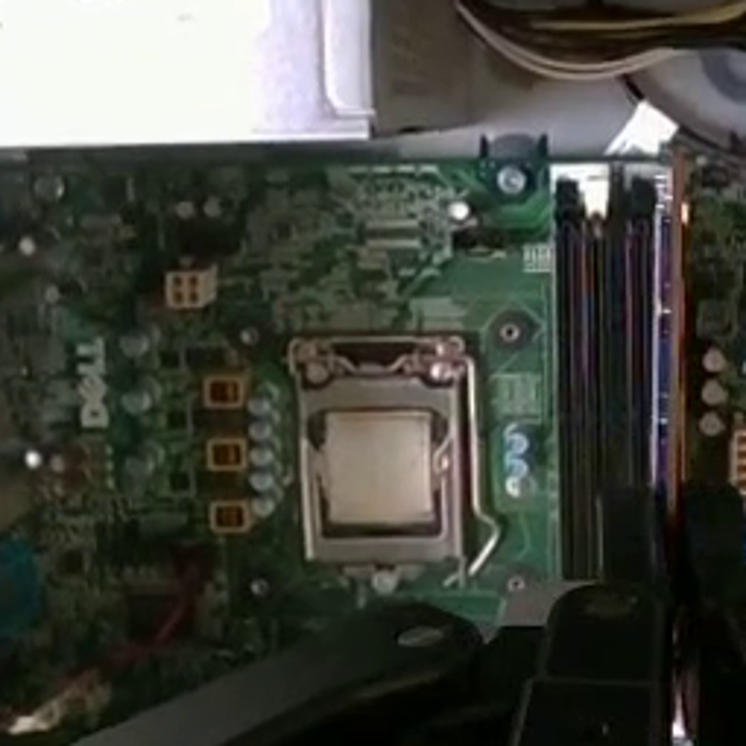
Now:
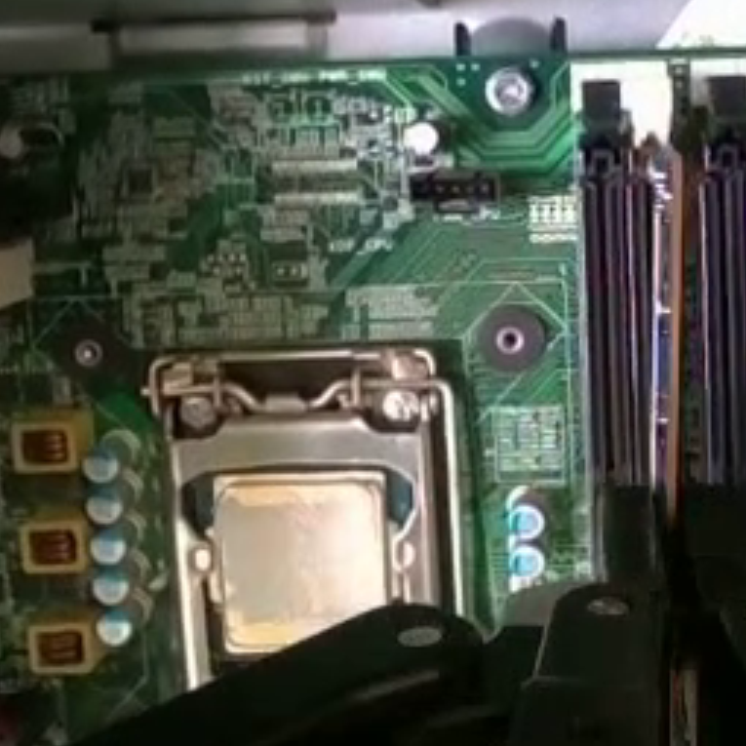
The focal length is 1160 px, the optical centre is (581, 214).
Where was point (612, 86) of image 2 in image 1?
[574, 183]
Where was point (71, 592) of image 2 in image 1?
[234, 483]
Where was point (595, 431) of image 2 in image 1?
[560, 391]
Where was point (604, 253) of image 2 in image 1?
[567, 281]
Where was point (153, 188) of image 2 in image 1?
[292, 235]
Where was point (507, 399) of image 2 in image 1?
[506, 369]
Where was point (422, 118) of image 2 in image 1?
[458, 196]
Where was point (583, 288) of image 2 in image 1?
[555, 302]
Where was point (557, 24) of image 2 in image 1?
[542, 138]
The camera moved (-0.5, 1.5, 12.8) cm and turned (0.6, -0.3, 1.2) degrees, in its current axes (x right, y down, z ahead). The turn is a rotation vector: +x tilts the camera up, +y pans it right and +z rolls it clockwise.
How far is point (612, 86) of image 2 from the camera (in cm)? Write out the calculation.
Same point in image 1: (574, 183)
Lens distortion: small
Without the rotation = (574, 183) rotated by (-0.6, 0.3, -1.2) degrees = (580, 195)
Parallax in y = 195 - 86 = 109 px
Pixels from centre = 195 - 214 = -19 px
Depth = (focal length * move down - pixels from centre * move ahead) / parallax = (1160 * 1.5 - (-19) * 12.8) / 109 = (1740 - (-243.2)) / 109 = 1983.2 / 109 = 18.2 cm
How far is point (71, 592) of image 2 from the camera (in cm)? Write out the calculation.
Same point in image 1: (234, 483)
Lens distortion: small
Without the rotation = (234, 483) rotated by (-0.6, 0.3, -1.2) degrees = (246, 503)
Parallax in x = 246 - 71 = 175 px
Pixels from centre = 246 - 581 = -335 px
Depth = (focal length * move right - pixels from centre * move ahead) / parallax = (1160 * (-0.5) - (-335) * 12.8) / 175 = (-580 - (-4288)) / 175 = 3708 / 175 = 21.2 cm
